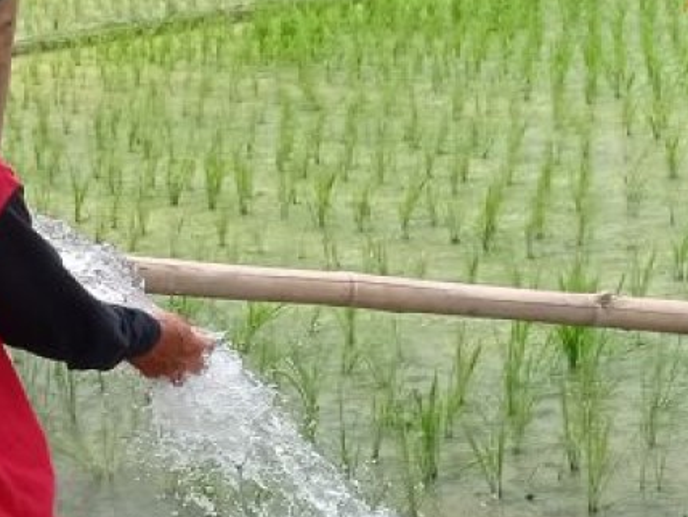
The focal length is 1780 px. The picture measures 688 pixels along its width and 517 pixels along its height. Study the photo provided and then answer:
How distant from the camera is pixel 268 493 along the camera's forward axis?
356 centimetres

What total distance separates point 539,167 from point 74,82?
2.67 metres

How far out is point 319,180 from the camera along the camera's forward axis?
564cm

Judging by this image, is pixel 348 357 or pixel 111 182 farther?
pixel 111 182

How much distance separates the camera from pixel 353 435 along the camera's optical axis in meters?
3.83

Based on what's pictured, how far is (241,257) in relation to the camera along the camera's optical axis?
4994 millimetres

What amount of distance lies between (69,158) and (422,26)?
2.40 metres

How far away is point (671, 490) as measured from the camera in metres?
3.50

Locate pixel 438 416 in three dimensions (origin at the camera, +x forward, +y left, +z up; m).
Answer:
(3.71, -0.20, -0.33)

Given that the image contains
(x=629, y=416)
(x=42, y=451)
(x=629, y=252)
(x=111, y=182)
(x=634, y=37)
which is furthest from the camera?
(x=634, y=37)

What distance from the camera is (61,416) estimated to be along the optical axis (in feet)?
13.5

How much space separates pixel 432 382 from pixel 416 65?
3.64 metres

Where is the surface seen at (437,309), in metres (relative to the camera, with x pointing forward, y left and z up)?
(2.57, -0.13, -0.07)

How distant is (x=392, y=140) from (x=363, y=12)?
2.55 metres

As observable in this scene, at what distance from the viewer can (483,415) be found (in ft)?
12.8

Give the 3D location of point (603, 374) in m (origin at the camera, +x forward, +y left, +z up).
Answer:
(4.06, -0.60, -0.27)

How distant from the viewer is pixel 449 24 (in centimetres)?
821

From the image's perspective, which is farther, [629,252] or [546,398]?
[629,252]

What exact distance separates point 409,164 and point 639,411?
7.30 ft

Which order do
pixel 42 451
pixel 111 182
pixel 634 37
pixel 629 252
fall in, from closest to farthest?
pixel 42 451, pixel 629 252, pixel 111 182, pixel 634 37

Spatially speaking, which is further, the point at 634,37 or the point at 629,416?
the point at 634,37

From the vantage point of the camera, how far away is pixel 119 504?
3.66 m

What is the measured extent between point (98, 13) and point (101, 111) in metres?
3.03
